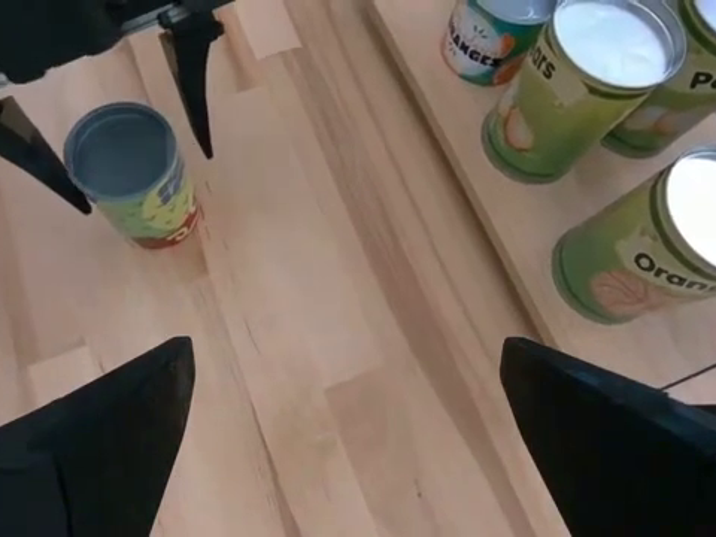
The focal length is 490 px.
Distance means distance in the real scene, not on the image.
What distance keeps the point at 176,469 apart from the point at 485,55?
13.31 inches

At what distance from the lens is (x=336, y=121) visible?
391 millimetres

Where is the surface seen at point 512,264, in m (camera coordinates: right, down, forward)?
(0.099, -0.002, 0.326)

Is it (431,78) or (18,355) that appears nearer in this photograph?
(18,355)

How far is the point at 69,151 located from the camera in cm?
26.4

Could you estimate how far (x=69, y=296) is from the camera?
320 millimetres

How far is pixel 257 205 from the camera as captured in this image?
1.181ft

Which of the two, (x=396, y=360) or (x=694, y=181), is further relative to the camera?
(x=396, y=360)

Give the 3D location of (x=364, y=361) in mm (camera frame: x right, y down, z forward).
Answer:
(4, 64, 335)

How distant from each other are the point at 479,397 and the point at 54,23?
31.6 centimetres

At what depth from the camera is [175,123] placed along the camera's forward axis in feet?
1.222

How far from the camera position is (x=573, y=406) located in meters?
0.087

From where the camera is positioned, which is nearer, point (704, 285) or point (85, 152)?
point (704, 285)

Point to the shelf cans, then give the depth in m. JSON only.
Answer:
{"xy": [612, 61], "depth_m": 0.255}

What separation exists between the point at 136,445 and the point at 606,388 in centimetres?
7.7

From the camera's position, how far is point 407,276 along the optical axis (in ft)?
1.176

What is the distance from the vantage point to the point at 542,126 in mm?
292

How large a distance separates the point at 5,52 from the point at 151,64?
0.692ft
